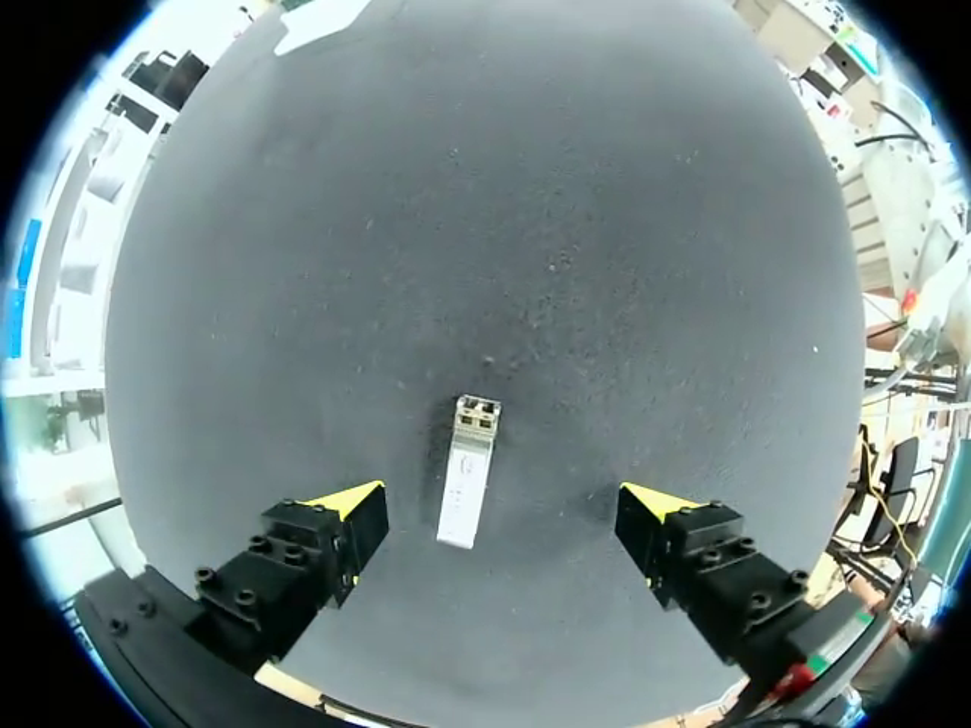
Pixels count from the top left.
Can the hand, opened 3 centimetres, get around the module? Yes.
